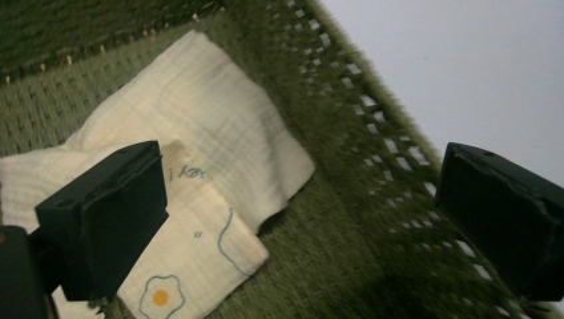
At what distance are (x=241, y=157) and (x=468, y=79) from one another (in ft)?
0.774

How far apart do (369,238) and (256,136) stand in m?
0.113

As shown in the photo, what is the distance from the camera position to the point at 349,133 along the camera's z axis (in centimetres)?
17.9

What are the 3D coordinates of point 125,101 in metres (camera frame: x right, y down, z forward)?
(-0.121, -0.045, 0.222)

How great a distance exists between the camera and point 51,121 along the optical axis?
24.2 centimetres

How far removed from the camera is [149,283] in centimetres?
18.7

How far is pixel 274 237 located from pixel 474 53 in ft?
0.889

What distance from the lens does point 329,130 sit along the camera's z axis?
20.1cm

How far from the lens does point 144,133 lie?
0.216 metres

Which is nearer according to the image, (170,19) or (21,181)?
(21,181)

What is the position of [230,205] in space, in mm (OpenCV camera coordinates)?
(-35, 32, 200)

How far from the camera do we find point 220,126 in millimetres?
216

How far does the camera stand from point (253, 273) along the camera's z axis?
7.98 inches

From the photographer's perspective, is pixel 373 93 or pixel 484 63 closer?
pixel 373 93

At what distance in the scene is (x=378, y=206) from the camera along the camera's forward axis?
0.184 m

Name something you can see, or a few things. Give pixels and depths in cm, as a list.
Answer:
- basket wall (353,125): 17.1 cm
- cloth (220,140): 21.4 cm

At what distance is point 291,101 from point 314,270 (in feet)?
0.433

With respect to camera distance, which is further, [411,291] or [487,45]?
[487,45]
